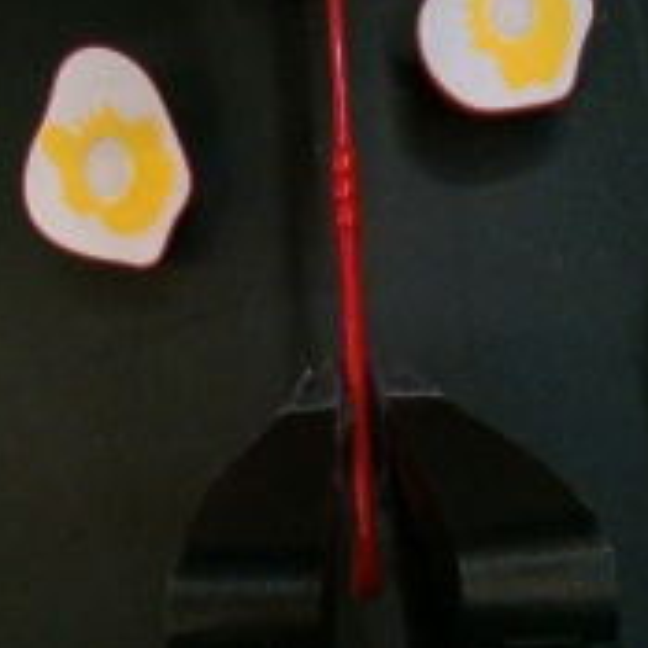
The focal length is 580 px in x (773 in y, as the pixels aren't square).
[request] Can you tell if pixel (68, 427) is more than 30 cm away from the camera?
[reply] no
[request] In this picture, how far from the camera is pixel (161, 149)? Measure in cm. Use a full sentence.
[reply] The estimated depth of pixel (161, 149) from the camera is 19 cm.
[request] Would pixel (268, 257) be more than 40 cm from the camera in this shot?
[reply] no
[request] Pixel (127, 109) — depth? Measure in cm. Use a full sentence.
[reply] From the look of it, pixel (127, 109) is 19 cm from the camera.
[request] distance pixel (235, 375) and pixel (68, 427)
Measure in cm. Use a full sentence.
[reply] distance from pixel (235, 375) to pixel (68, 427) is roughly 6 cm
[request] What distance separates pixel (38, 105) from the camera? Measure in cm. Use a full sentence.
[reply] Along the camera's viewing axis, pixel (38, 105) is 22 cm out.
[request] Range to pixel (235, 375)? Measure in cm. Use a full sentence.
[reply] The camera is separated from pixel (235, 375) by 21 cm.
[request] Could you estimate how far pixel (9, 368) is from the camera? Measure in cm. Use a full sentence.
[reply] From where the picture was taken, pixel (9, 368) is about 21 cm away.
